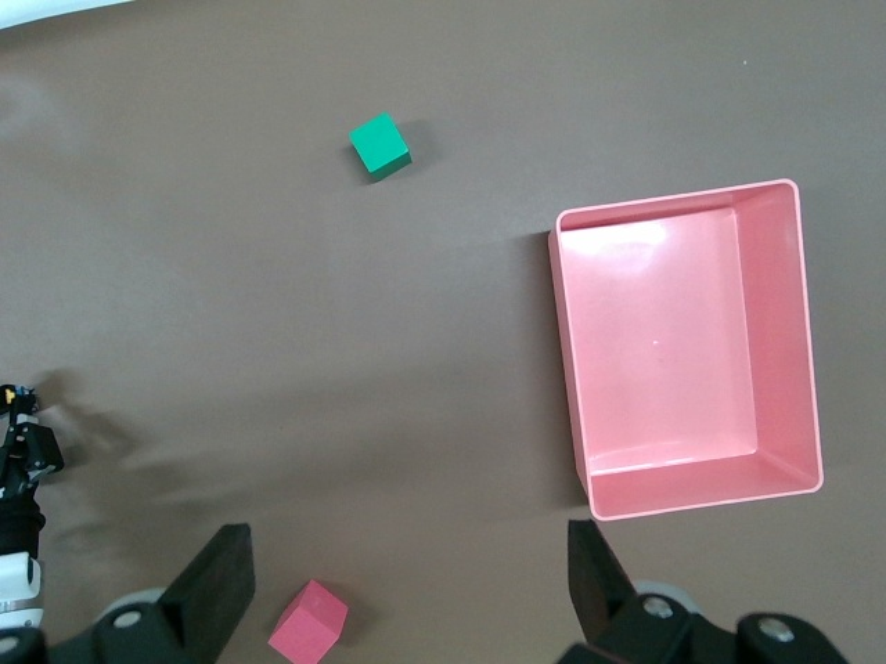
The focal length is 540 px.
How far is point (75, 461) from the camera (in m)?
0.655
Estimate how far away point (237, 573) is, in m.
0.139
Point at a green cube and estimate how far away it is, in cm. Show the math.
Location: (382, 151)
Edge pixels: (367, 122), (394, 170)
Size in the image = √((394 − 367)² + (170 − 122)²) = 55 px
Actual size ≈ 5.7 cm
Depth = focal length × actual size ÷ size in the image = 540 × 5.7 ÷ 55 = 56.0 cm
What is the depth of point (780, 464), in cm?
59.7
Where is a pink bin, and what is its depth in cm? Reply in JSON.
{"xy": [681, 289], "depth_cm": 62.8}
